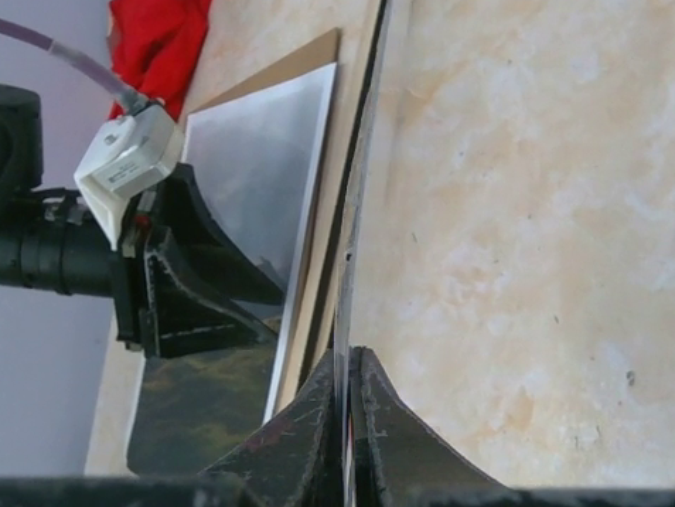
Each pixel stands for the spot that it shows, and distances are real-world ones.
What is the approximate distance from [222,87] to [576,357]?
1.674ft

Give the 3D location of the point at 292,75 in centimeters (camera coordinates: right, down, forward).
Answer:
(-3.8, -15.1, 53.2)

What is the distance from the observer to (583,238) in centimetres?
27.3

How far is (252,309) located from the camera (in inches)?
19.10

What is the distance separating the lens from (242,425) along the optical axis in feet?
1.59

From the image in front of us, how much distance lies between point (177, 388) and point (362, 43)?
1.214 ft

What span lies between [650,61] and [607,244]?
0.271 ft

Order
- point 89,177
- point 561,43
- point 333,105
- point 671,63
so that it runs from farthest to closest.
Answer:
point 333,105, point 89,177, point 561,43, point 671,63

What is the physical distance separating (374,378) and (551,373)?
181 millimetres

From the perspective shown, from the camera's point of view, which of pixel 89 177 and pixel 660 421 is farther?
pixel 89 177

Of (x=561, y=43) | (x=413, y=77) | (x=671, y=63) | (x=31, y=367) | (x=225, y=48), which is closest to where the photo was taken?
(x=671, y=63)

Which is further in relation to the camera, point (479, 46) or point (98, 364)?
point (98, 364)

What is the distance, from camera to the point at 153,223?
1.186 ft

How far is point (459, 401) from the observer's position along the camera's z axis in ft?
1.03

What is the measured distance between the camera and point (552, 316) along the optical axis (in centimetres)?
27.9

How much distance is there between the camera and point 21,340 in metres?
0.83

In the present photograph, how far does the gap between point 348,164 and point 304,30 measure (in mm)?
159

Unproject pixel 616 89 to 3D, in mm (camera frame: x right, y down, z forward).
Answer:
(128, -75, 276)

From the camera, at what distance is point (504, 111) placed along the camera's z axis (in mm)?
329

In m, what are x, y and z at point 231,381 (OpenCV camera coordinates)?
(-0.089, 0.108, 0.515)

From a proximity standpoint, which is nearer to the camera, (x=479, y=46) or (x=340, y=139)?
(x=479, y=46)

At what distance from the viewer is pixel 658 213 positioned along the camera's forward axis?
0.25 m

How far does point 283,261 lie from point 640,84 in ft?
0.96
